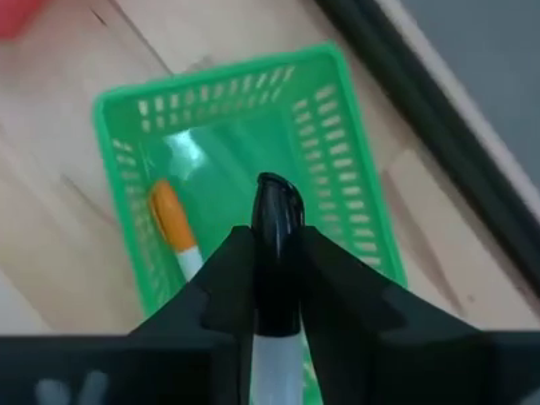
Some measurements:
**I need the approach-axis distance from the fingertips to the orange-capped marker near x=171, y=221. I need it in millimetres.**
around 100 mm

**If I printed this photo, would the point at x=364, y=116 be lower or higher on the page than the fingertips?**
higher

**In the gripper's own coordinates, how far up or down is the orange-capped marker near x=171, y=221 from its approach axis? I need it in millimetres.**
48 mm down

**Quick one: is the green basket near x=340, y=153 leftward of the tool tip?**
no

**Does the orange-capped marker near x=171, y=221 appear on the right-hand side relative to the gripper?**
no

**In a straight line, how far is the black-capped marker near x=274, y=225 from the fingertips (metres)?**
around 0.010 m

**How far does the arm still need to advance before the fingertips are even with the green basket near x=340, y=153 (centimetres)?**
around 10.6 cm

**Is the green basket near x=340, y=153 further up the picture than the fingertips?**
yes

